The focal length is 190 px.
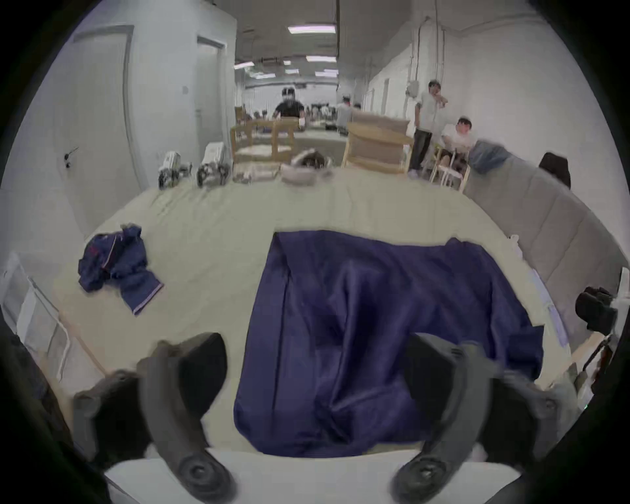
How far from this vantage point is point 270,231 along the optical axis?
1.524 ft

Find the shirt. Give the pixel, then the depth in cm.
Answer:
(357, 323), 25.5 cm

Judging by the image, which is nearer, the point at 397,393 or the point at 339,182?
the point at 397,393

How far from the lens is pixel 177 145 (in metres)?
1.705

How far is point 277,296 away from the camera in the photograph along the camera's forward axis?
0.312 metres

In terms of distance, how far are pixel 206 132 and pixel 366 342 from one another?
3400 millimetres

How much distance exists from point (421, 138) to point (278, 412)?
3.427m

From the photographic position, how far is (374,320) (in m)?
0.270

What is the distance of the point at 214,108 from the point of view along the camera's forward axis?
2206mm

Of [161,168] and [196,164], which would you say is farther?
[196,164]

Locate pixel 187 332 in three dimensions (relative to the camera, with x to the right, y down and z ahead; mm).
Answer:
(-216, 135, 250)

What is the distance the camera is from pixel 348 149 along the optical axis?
136.5 centimetres

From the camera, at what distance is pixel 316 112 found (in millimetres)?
5513

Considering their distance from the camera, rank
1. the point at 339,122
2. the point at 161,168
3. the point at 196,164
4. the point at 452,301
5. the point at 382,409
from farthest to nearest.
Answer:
the point at 339,122, the point at 196,164, the point at 161,168, the point at 452,301, the point at 382,409

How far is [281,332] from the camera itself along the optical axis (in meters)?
0.267

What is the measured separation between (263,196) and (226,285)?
392mm

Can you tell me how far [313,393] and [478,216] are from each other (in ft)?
3.329

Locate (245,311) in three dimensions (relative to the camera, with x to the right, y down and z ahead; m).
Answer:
(-0.118, 0.100, 0.294)
